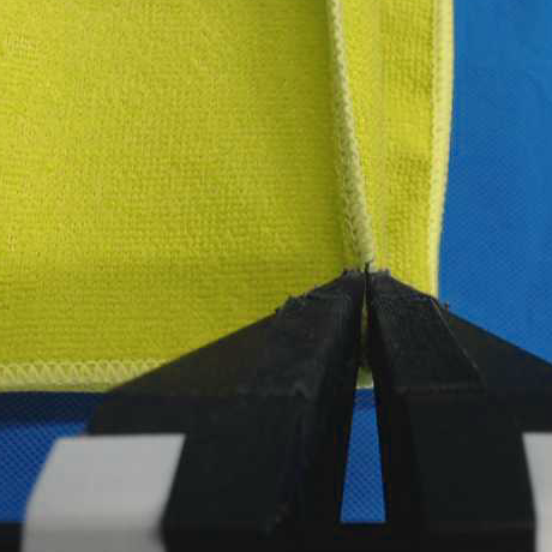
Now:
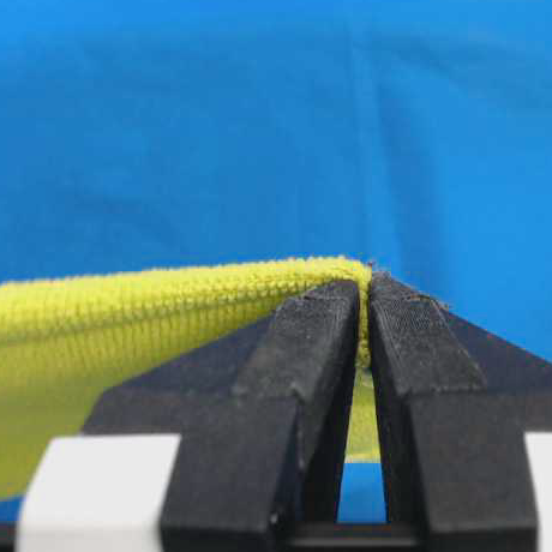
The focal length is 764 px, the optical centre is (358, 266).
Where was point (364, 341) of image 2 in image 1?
moved
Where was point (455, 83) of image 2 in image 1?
out of view
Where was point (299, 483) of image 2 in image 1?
on the gripper
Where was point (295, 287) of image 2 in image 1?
moved
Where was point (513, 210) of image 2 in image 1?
out of view
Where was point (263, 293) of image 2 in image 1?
moved
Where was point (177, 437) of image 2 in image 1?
on the gripper
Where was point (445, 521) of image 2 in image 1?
on the gripper
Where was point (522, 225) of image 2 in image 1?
out of view
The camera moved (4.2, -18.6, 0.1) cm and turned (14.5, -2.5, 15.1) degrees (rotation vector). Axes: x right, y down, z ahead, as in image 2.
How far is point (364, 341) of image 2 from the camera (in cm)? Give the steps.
In image 1: it moved, so can't triangulate
Depth ≈ 14.5 cm
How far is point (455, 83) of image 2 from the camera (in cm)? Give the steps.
In image 1: out of view, so can't triangulate
Depth ≈ 32.4 cm
